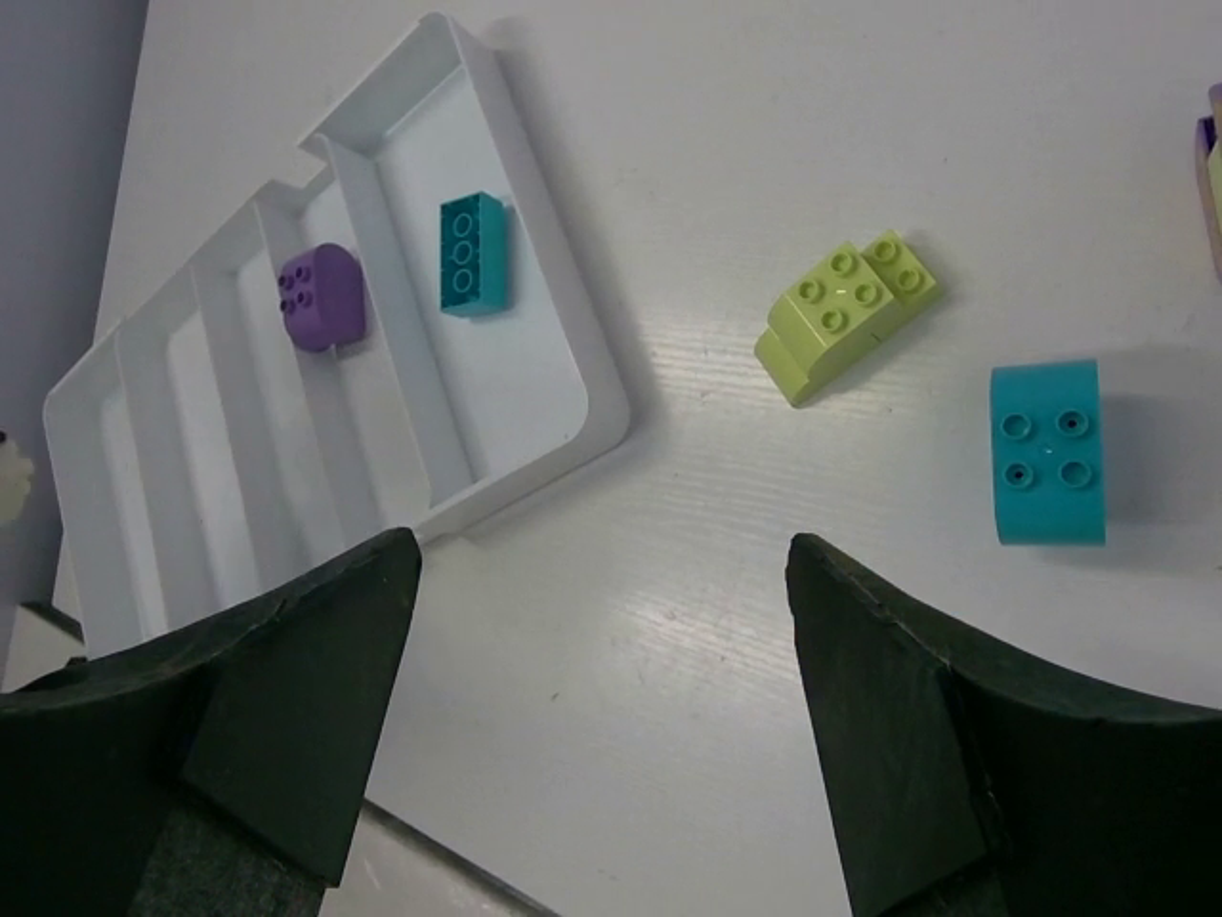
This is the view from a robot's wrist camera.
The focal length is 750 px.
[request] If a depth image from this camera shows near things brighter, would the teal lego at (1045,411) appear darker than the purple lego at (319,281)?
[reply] No
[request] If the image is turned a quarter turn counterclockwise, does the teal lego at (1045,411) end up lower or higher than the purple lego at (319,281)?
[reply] Higher
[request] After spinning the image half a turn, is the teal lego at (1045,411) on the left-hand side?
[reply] Yes
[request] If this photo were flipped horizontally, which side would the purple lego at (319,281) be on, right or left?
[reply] Right
